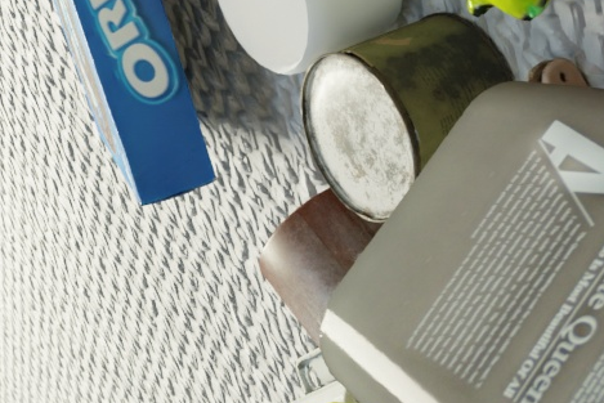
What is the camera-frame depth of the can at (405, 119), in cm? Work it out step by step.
Edges: (477, 24), (330, 189)
Real span parallel to the image plane ≈ 11.4 cm
Apparent span = √((477 - 330)² + (189 - 24)²) = 221 px
Focal length ≈ 1180 px
Distance = focal length × real span / apparent span = 1180 × 11.4 / 221 = 60.9 cm
